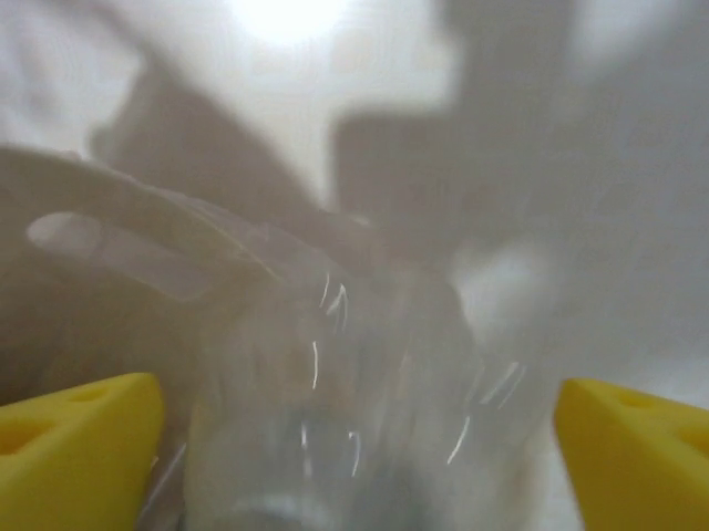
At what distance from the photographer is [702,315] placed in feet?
1.152

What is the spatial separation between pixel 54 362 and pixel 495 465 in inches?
16.94

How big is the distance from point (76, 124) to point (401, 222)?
0.740ft

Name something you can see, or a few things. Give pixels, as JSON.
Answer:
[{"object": "blurred clear bottle", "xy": [355, 398]}]

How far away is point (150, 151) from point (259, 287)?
128mm

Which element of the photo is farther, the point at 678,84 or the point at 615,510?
the point at 678,84

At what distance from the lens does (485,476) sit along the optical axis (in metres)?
0.485

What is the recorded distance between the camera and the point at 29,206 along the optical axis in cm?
18.0

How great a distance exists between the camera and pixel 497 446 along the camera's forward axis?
45.3 cm

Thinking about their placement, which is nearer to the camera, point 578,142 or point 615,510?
point 615,510

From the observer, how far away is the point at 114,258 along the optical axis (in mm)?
220

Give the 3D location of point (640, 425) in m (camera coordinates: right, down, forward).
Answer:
(0.049, 0.028, 0.074)

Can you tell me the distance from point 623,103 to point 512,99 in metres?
0.068

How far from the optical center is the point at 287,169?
29.3 cm

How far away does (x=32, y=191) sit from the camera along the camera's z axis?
176 millimetres

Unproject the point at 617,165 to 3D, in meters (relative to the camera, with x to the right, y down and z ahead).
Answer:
(0.175, -0.065, 0.284)

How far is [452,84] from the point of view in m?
0.261
